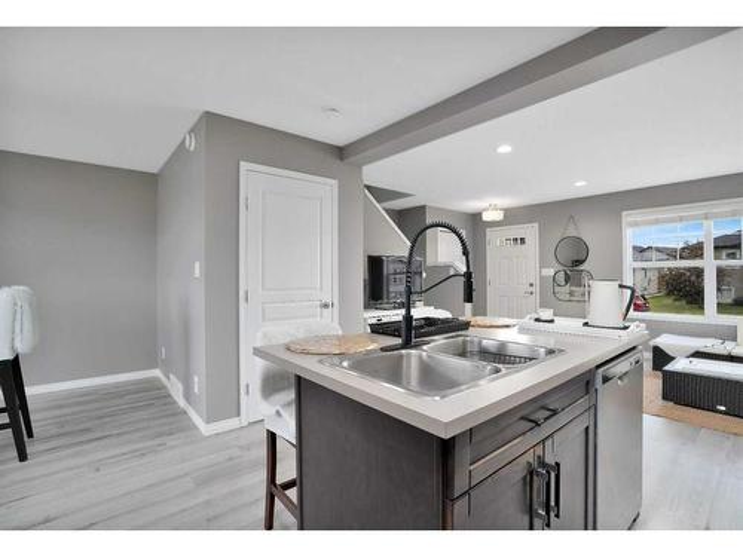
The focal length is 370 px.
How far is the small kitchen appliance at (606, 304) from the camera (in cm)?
170.5
